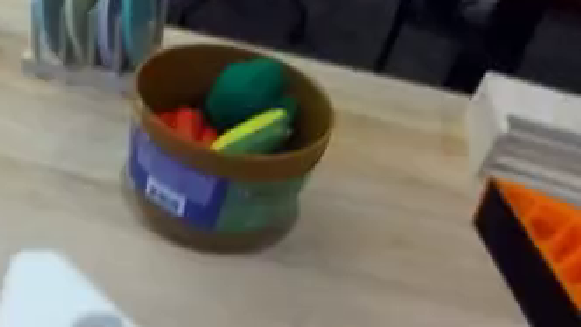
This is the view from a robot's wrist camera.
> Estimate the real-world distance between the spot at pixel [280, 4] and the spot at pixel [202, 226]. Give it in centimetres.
261.7 cm
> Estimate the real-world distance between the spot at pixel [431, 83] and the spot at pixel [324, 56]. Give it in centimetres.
42.3 cm
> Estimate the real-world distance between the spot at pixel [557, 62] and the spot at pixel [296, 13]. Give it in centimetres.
116.7 cm
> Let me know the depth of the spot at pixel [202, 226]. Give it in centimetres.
42.6 cm
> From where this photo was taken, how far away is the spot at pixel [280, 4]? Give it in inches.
115.3 in
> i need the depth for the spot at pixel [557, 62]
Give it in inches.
120.0 in
